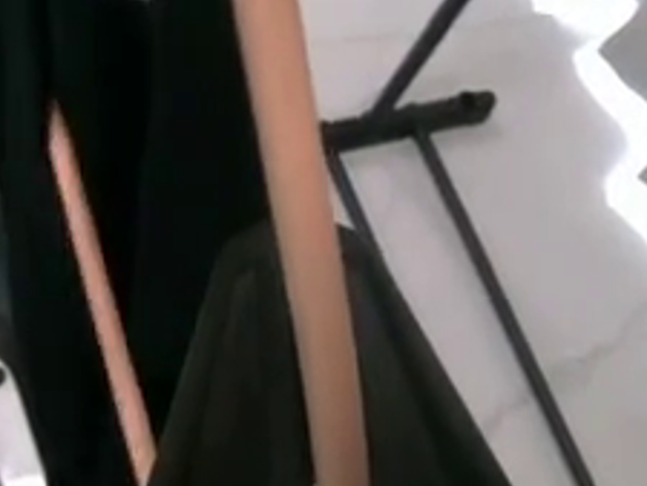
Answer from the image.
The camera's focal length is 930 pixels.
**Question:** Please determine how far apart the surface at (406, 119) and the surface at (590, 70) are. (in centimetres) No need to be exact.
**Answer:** 32 cm.

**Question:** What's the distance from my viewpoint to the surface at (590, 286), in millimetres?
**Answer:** 1304 mm.

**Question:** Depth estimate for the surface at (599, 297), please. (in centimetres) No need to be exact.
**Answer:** 130 cm.

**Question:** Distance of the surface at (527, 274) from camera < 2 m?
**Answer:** Yes.

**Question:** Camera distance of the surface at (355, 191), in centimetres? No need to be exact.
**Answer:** 126 cm.

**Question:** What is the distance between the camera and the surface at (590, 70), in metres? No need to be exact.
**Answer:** 1.44 m.

